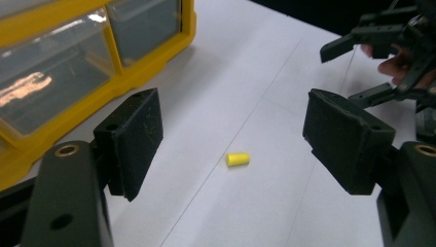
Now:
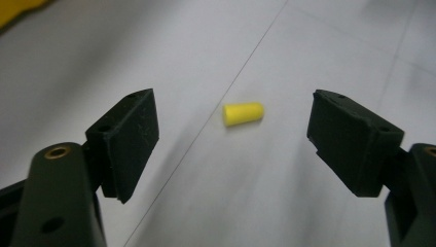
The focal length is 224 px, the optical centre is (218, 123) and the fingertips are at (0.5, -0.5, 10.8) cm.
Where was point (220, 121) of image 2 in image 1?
[224, 164]
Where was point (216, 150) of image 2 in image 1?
[222, 180]
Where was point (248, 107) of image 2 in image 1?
[241, 155]
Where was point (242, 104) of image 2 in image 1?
[238, 153]
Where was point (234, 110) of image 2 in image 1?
[233, 156]
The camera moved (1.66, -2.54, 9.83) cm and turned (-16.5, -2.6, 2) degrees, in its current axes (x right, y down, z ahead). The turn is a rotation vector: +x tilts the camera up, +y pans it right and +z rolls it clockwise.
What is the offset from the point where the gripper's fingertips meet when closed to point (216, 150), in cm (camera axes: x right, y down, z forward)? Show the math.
Match in image 1: (222, 180)
Lens distortion: small
Corrected for the turn = (222, 180) rotated by (16.5, 2.6, -2) degrees = (233, 114)
Parallax in y = 114 - 150 = -36 px
Pixels from centre = 114 - 123 = -9 px
Depth = (focal length * move down - pixels from centre * move ahead) / parallax = (224 * (-2.54) - (-9) * 9.83) / (-36) = (-568.96 - (-88.47)) / (-36) = -480.49 / (-36) = 13.3 cm
Right of the camera = (x - centre x) * depth / focal length = (216 - 218) * 13.3 / 224 = -0.1 cm
Down from the camera = (y - centre y) * depth / focal length = (150 - 123) * 13.3 / 224 = 1.6 cm
Offset = (right, down, depth) - fingertips = (-0.1, 1.6, 13.3) - (0.5, -0.5, 10.8) = (-0.6, 2.1, 2.5) cm
Would closing now pinch that exact spot? no
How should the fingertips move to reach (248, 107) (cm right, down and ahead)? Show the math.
Match in image 1: (241, 155)
Lens distortion: small
Corrected for the turn = (241, 155) rotated by (16.5, 2.6, -2) degrees = (251, 89)
Parallax in y = 89 - 107 = -18 px
Pixels from centre = 89 - 123 = -34 px
Depth = (focal length * move down - pixels from centre * move ahead) / parallax = (224 * (-2.54) - (-34) * 9.83) / (-18) = (-568.96 - (-334.22)) / (-18) = -234.74 / (-18) = 13.0 cm
Right of the camera = (x - centre x) * depth / focal length = (248 - 218) * 13.0 / 224 = 1.7 cm
Down from the camera = (y - centre y) * depth / focal length = (107 - 123) * 13.0 / 224 = -0.9 cm
Offset = (right, down, depth) - fingertips = (1.7, -0.9, 13.0) - (0.5, -0.5, 10.8) = (1.2, -0.4, 2.2) cm
Would closing now pinch that exact spot? no
